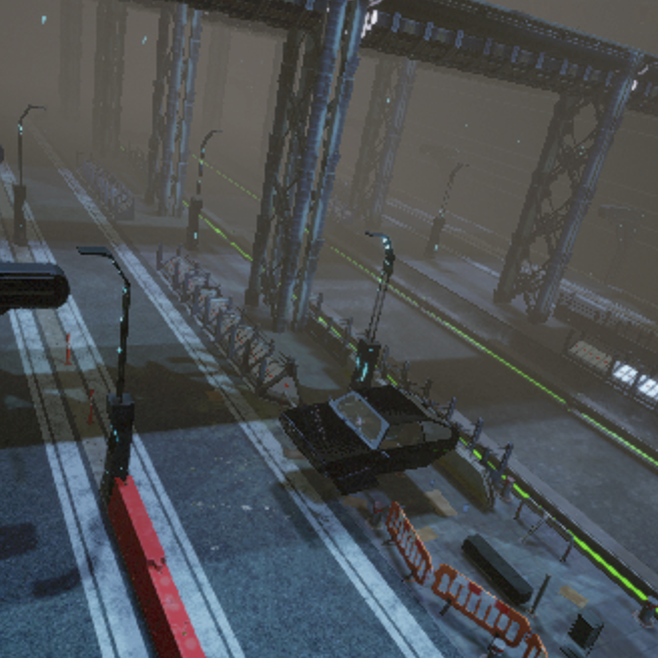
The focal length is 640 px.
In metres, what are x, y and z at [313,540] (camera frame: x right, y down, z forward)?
(-0.34, 4.70, 13.93)

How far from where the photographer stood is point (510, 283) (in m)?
33.1

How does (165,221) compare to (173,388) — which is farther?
(165,221)

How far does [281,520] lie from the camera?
1434 cm

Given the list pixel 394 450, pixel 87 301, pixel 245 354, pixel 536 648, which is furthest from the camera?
pixel 87 301

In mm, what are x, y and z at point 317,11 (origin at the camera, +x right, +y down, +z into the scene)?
(-359, -9612, 20124)

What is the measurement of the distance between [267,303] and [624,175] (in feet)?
90.3

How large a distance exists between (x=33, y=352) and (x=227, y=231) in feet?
63.1

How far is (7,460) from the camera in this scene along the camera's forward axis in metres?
14.3

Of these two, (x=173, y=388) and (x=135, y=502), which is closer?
(x=135, y=502)

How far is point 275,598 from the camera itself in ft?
39.9

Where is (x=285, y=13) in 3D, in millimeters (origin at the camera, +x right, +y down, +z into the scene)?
(-1301, -9308, 19587)

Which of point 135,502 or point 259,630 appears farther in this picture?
point 135,502

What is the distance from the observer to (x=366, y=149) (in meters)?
43.1

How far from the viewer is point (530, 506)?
18.5 meters

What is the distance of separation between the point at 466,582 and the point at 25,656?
26.2 feet

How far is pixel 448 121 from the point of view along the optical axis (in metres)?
55.4

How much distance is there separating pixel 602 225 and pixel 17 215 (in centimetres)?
3483

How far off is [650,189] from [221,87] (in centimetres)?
4148

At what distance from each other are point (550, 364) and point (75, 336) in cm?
1944

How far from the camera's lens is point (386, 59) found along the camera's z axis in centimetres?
3903

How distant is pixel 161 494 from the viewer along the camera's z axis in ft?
47.0

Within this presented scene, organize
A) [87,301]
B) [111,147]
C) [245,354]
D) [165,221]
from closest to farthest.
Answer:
[245,354], [87,301], [165,221], [111,147]
